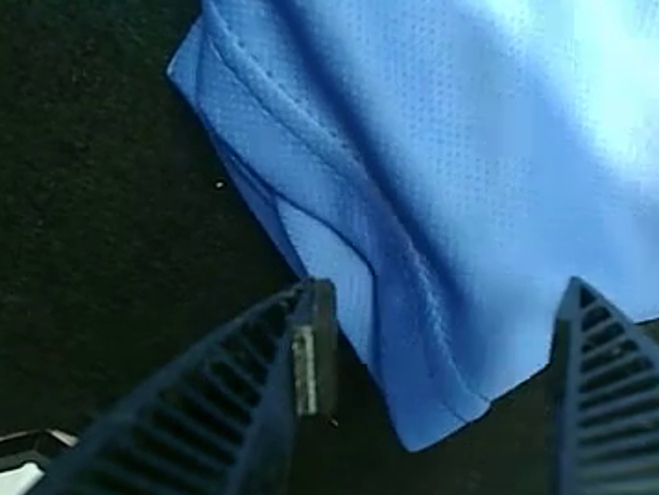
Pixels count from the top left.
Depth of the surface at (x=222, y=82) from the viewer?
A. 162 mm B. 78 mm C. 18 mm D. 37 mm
A
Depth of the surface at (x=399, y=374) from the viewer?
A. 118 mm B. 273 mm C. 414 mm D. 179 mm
D
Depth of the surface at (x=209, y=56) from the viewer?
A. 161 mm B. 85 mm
A
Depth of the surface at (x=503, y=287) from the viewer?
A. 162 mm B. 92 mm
A
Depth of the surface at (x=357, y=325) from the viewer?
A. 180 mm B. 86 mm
A
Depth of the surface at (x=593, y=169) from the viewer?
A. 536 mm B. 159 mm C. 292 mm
B
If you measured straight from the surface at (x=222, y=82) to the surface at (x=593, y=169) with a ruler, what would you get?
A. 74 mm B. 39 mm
A
